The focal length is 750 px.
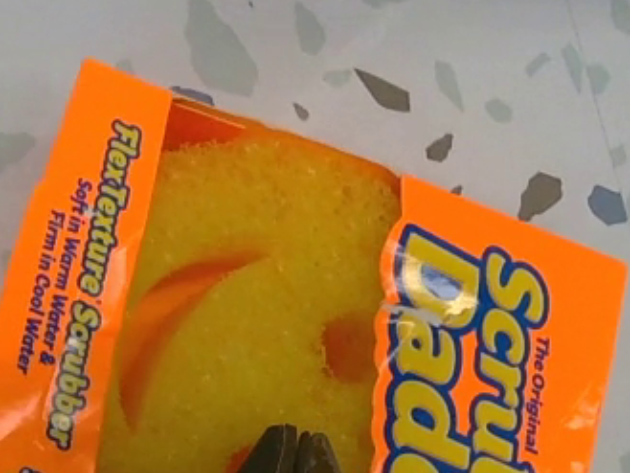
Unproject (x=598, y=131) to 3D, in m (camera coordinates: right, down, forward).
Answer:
(0.089, -0.033, 0.236)

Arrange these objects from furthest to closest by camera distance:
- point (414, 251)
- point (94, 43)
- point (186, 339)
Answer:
point (94, 43), point (414, 251), point (186, 339)

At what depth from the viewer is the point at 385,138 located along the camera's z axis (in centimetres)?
21.0

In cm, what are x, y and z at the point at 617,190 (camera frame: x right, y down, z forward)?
(9.6, -1.4, 23.5)

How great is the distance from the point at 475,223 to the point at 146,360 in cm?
7.8

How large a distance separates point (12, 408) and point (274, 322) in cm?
5.0

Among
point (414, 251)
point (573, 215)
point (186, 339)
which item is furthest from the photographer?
point (573, 215)

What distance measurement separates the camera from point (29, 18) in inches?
7.19

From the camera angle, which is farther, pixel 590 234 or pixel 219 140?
pixel 590 234

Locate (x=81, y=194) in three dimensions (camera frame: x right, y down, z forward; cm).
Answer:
(-4.3, -0.7, 14.0)

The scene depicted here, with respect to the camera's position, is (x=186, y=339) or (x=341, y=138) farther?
(x=341, y=138)

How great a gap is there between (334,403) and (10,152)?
3.72 inches

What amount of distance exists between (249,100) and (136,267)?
0.072 metres

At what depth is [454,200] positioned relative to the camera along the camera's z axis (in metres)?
0.167

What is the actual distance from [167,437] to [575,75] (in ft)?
0.564

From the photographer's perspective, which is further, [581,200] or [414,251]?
[581,200]

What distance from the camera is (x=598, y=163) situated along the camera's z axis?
0.234 m

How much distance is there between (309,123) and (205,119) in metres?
0.054

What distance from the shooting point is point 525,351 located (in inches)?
6.45

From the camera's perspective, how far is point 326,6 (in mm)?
210

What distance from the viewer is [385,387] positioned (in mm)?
152

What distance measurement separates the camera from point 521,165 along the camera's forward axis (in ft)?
0.735

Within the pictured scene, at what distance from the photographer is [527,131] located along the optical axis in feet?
0.744
